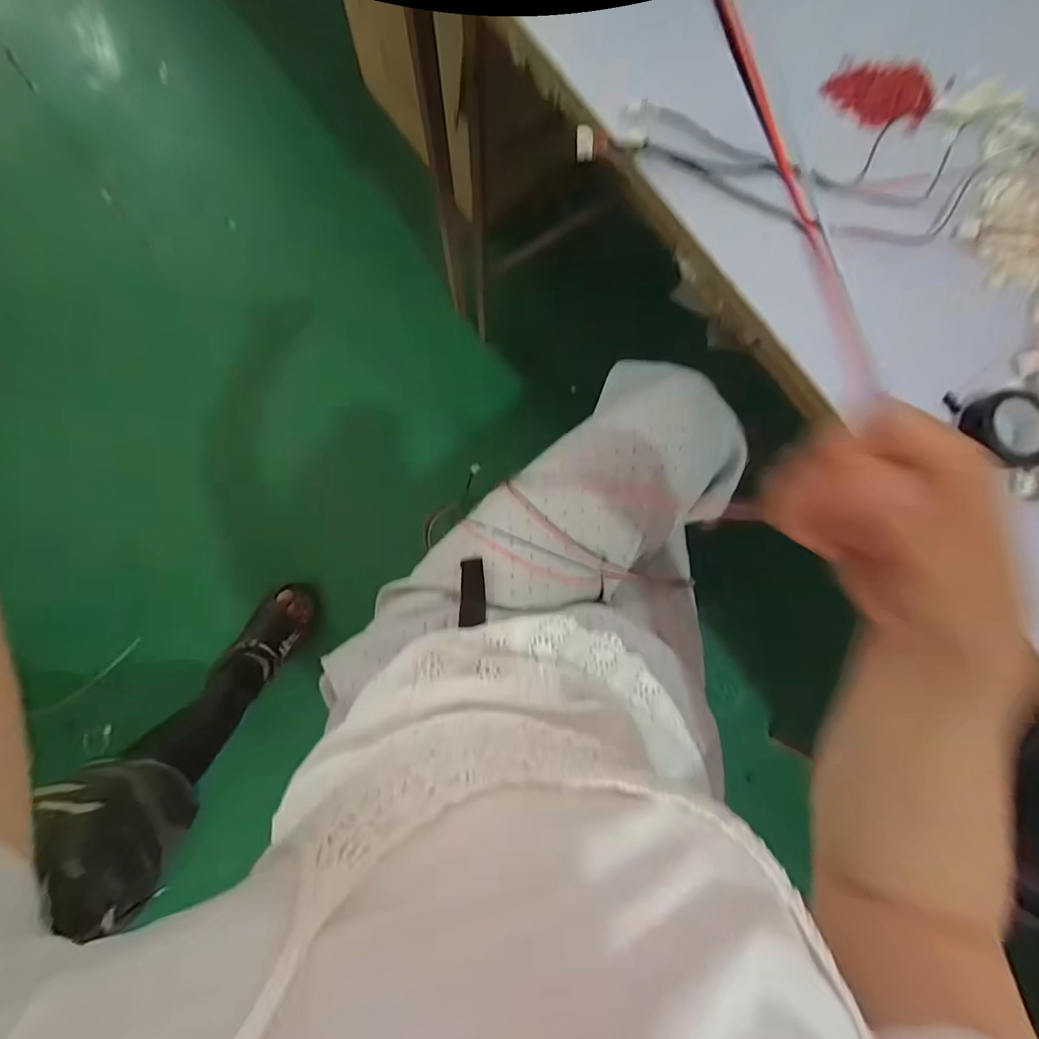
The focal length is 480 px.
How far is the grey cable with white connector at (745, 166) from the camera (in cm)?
41.2
